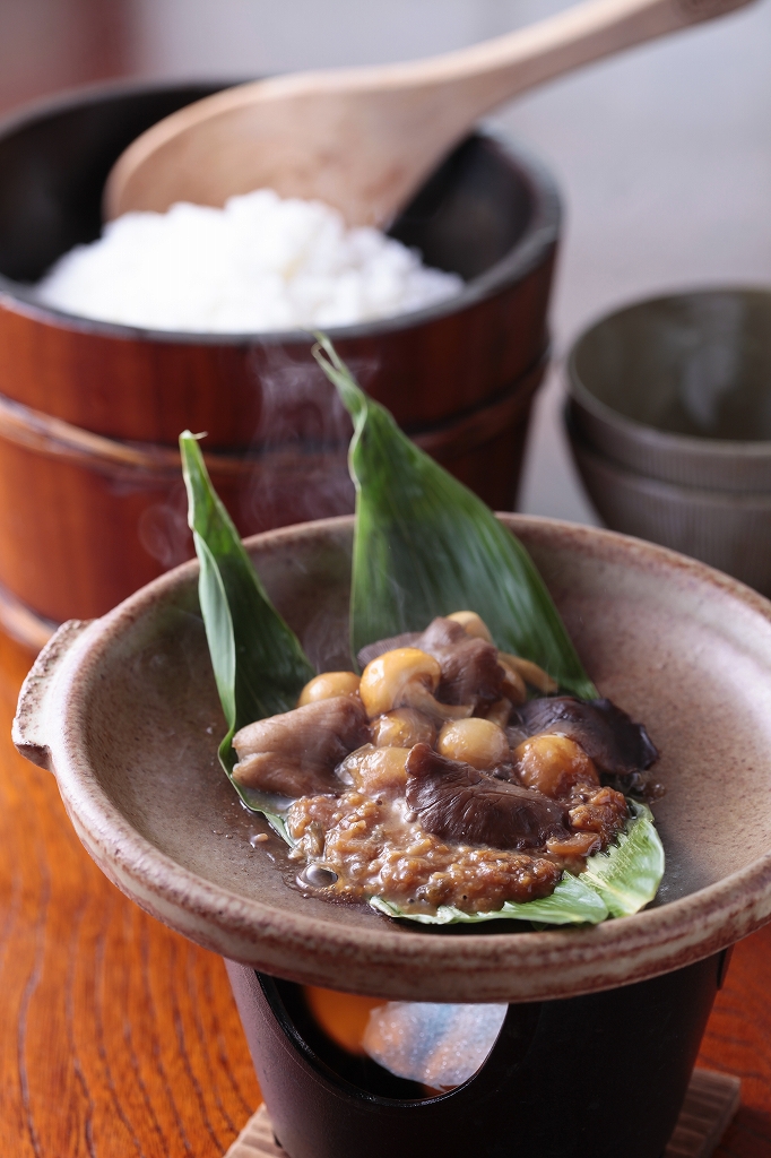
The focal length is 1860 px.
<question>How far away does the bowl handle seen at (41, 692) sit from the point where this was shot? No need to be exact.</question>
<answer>about 45cm</answer>
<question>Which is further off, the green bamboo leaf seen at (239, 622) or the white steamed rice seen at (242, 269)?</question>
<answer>the white steamed rice</answer>
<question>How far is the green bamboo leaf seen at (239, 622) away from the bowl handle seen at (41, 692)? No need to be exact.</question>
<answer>about 6cm</answer>
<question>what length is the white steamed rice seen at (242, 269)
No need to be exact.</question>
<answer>about 15cm</answer>
